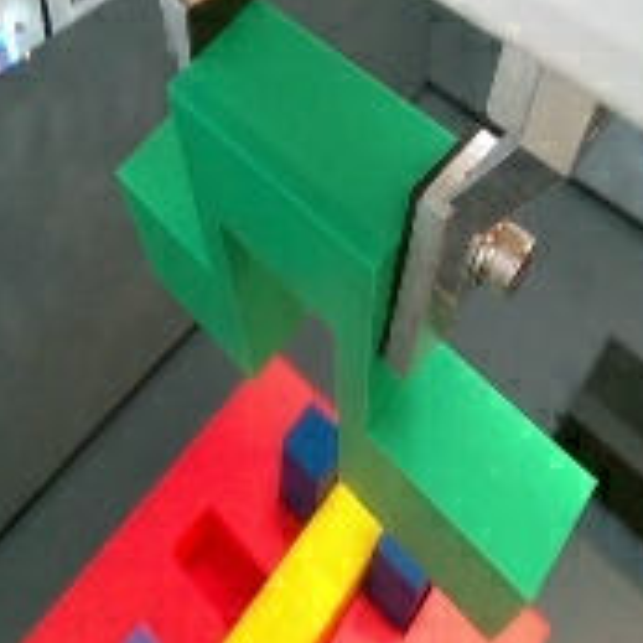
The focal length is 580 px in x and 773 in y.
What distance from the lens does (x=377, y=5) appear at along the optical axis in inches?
24.75

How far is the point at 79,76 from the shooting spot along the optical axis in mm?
442

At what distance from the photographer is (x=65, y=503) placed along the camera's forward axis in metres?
0.429

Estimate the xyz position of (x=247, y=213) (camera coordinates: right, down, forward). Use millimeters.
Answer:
(-19, -20, 147)

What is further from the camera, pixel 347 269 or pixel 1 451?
pixel 1 451

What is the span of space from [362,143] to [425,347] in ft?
0.127

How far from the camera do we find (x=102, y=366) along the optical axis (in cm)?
45.6

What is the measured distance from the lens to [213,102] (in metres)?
0.140

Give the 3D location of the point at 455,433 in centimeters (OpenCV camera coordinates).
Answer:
(3.8, 2.4, 16.8)

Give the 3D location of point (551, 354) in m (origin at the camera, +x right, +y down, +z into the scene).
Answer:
(0.198, 0.022, 0.520)

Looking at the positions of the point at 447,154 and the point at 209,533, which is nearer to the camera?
the point at 447,154

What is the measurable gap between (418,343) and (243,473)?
0.907ft

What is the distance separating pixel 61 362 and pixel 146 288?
0.274 feet

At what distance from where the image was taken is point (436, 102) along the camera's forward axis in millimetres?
677

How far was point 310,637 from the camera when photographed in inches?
12.51

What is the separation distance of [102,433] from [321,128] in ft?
1.255

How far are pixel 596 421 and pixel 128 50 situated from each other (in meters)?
0.439

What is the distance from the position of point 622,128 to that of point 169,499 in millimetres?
509

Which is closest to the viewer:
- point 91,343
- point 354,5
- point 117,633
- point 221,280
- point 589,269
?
point 221,280

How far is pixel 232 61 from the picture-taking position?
0.479ft

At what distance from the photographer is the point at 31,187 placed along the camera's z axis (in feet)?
1.384

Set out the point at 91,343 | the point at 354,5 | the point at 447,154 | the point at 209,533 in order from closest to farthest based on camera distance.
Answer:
the point at 447,154
the point at 209,533
the point at 91,343
the point at 354,5

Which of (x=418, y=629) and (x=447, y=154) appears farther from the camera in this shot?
(x=418, y=629)
